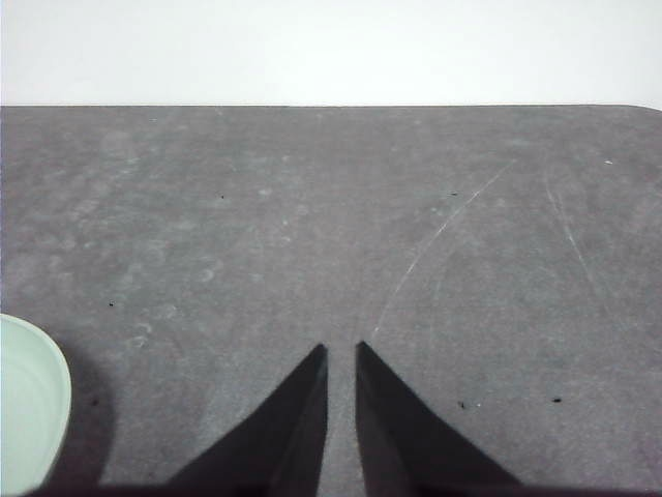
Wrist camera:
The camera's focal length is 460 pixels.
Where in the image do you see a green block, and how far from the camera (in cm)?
no green block visible
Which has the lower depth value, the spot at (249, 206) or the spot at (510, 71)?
spot at (249, 206)
